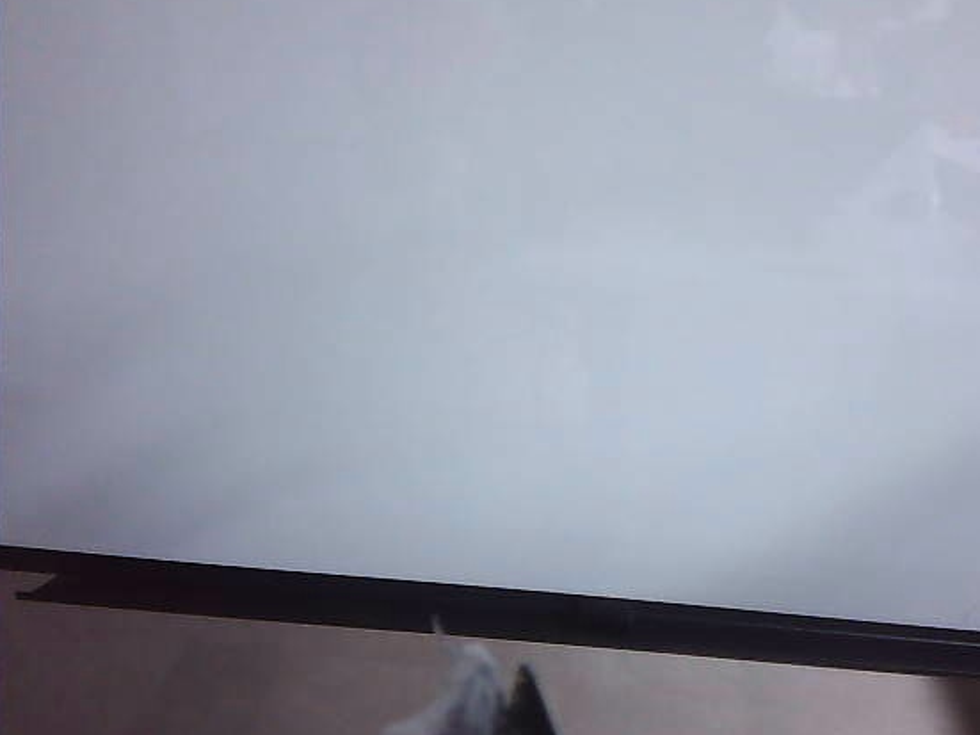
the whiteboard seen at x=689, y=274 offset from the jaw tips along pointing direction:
311 millimetres
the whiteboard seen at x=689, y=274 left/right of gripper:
Right
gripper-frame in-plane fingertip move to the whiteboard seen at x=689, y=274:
61 millimetres right, 72 millimetres down
